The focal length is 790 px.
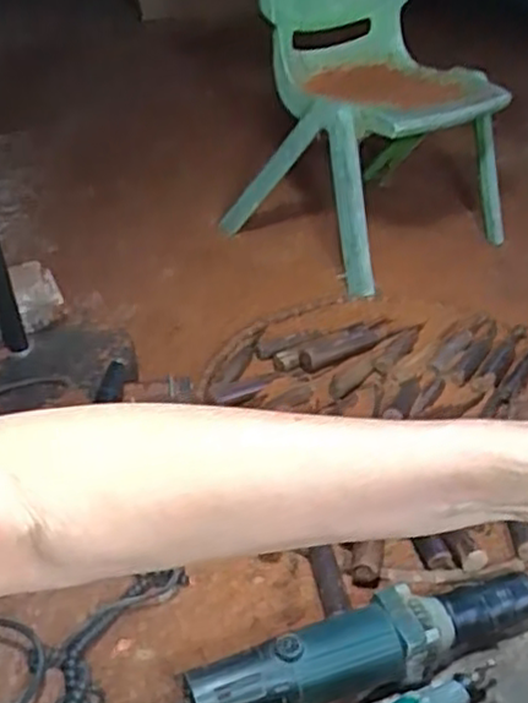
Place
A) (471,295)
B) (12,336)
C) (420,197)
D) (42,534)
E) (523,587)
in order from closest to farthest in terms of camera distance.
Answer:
(42,534) < (523,587) < (12,336) < (471,295) < (420,197)

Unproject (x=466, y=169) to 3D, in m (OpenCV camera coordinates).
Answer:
(0.430, -0.386, 1.680)

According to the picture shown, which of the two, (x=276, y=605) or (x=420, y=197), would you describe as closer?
(x=276, y=605)

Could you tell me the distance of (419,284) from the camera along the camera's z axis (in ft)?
4.21

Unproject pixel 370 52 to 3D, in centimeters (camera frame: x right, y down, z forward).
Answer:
(17.7, -49.6, 132.7)

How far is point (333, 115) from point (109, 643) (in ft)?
2.53

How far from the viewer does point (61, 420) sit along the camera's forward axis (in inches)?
12.70

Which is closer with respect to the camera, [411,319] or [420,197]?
[411,319]

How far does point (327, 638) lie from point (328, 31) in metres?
0.98

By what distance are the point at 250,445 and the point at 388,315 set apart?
0.86 m

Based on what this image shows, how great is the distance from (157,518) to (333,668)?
14.78 inches

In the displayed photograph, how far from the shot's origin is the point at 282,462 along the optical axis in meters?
0.31

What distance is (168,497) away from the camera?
30.9cm

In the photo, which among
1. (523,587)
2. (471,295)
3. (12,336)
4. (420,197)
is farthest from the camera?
(420,197)

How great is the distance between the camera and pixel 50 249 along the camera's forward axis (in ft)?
4.43

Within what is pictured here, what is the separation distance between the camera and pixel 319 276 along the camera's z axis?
4.224 ft

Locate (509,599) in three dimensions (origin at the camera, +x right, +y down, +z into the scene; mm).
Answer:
(221, 224, 696)

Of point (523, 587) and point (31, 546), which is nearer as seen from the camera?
point (31, 546)

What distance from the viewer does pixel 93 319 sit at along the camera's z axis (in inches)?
44.52

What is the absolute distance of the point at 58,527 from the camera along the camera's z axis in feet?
1.00

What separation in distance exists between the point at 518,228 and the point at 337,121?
453mm

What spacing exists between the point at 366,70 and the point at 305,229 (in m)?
0.28

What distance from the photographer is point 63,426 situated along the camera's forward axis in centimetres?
32.0
